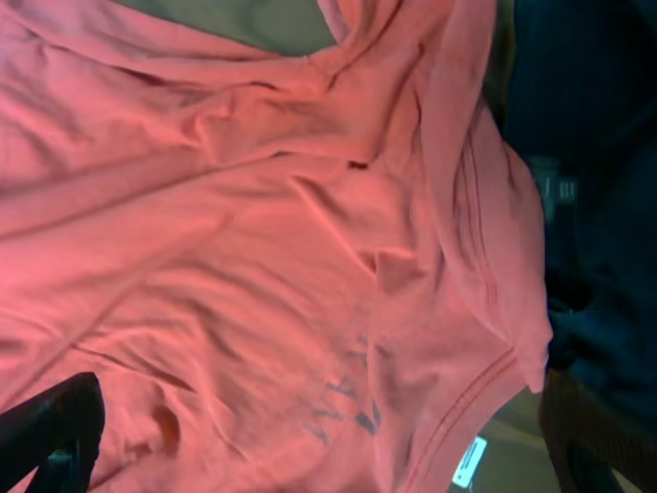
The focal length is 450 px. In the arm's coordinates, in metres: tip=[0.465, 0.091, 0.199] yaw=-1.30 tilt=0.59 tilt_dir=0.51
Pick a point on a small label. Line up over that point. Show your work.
Small label: at (472, 458)
Where the gripper would land: (367, 342)
Gap right in the picture ≈ 0.066 m
Gap up in the picture ≈ -0.071 m
Picture right, in the arm's axes = (cos(yaw), sin(yaw)) = (cos(-1.30), sin(-1.30)) = (0.267, -0.964)
Picture up, in the arm's axes = (-sin(yaw), cos(yaw)) = (0.964, 0.267)
Move = gap right × picture right + gap up × picture up = 0.066 × (0.267, -0.964) + (-0.071) × (0.964, 0.267) = (-0.051, -0.083) m
New position = tip + move = (0.465, 0.091) + (-0.051, -0.083) = (0.414, 0.008) m
Distance to move = √((-0.051)² + (-0.083)²) = 0.097 m
Lined up to begin with (within 0.02 m)? 0.097 ≥ 0.02, so no
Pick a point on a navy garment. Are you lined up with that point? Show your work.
Navy garment: at (633, 97)
Where the gripper would land: (367, 342)
Gap right in the picture ≈ 0.141 m
Gap up in the picture ≈ 0.130 m
Picture right, in the arm's axes = (cos(yaw), sin(yaw)) = (cos(-1.30), sin(-1.30)) = (0.267, -0.964)
Picture up, in the arm's axes = (-sin(yaw), cos(yaw)) = (0.964, 0.267)
Move = gap right × picture right + gap up × picture up = 0.141 × (0.267, -0.964) + 0.130 × (0.964, 0.267) = (0.163, -0.101) m
New position = tip + move = (0.465, 0.091) + (0.163, -0.101) = (0.628, -0.010) m
Distance to move = √(0.163² + (-0.101)²) = 0.192 m
Lined up (within 0.02 m)? 0.192 ≥ 0.02, so no
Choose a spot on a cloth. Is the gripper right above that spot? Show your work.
Cloth: at (222, 223)
Where the gripper would land: (367, 342)
Gap right in the picture ≈ -0.104 m
Gap up in the picture ≈ 0.082 m
Picture right, in the arm's axes = (cos(yaw), sin(yaw)) = (cos(-1.30), sin(-1.30)) = (0.267, -0.964)
Picture up, in the arm's axes = (-sin(yaw), cos(yaw)) = (0.964, 0.267)
Move = gap right × picture right + gap up × picture up = -0.104 × (0.267, -0.964) + 0.082 × (0.964, 0.267) = (0.051, 0.122) m
New position = tip + move = (0.465, 0.091) + (0.051, 0.122) = (0.516, 0.213) m
Distance to move = √(0.051² + 0.122²) = 0.132 m
Lined up (within 0.02 m)? 0.132 ≥ 0.02, so no
